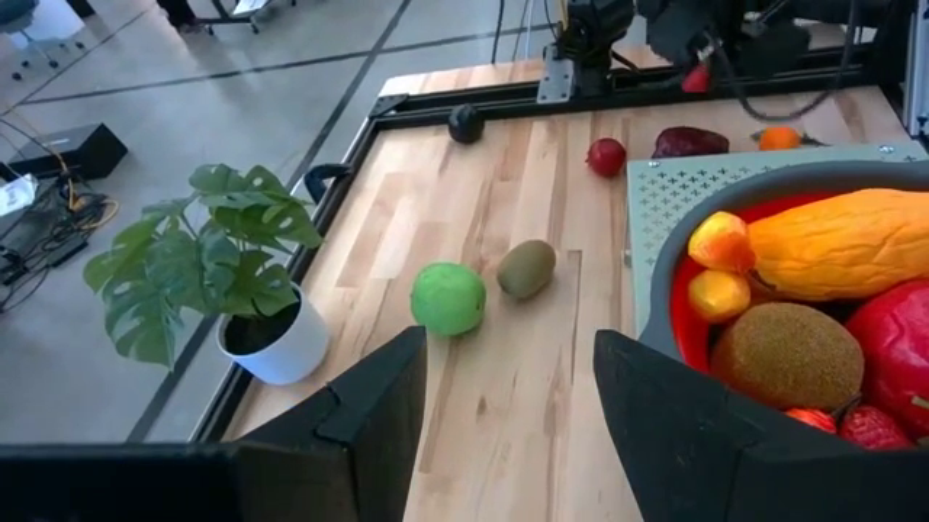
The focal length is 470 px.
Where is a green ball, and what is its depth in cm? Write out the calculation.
Pixel: (450, 292)
Edges: (411, 299), (485, 299)
Apparent size = 485 - 411 = 74 px
Actual size ~ 7.6 cm
Depth = focal length * actual size / apparent size = 470 * 7.6 / 74 = 48.3 cm
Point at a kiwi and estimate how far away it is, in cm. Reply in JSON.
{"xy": [788, 357], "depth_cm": 20.8}
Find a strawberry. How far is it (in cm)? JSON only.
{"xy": [873, 429], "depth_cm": 20.3}
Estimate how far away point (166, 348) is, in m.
0.369
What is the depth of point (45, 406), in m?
1.781
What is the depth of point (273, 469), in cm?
4.0
